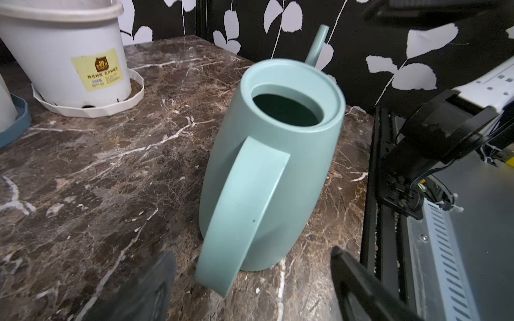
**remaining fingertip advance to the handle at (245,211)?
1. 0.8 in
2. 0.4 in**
2.

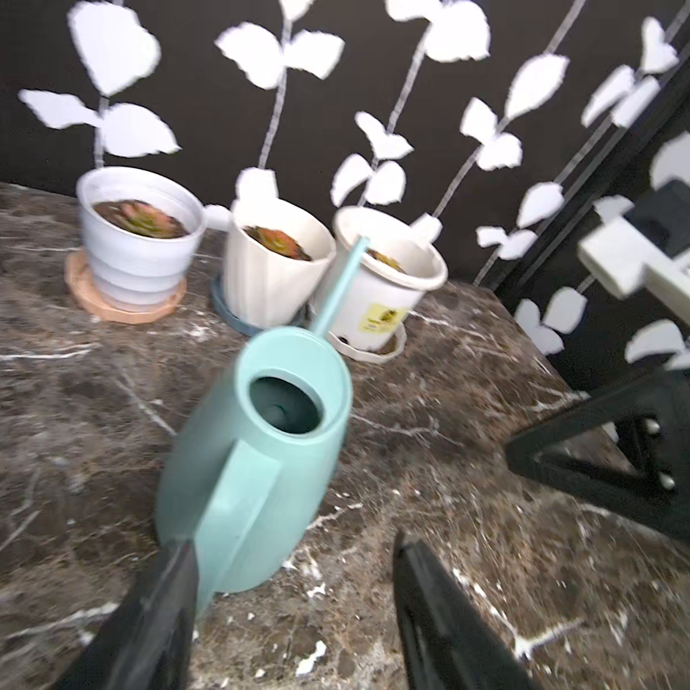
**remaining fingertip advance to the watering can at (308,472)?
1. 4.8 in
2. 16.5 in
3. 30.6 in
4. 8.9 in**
1.

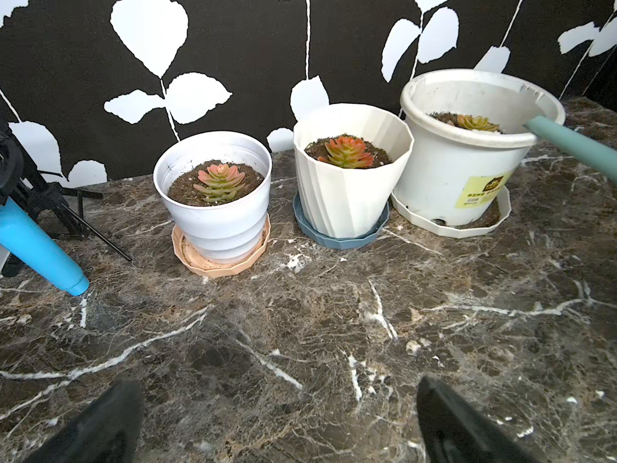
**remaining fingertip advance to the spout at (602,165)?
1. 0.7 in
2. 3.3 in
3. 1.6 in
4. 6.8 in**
4.

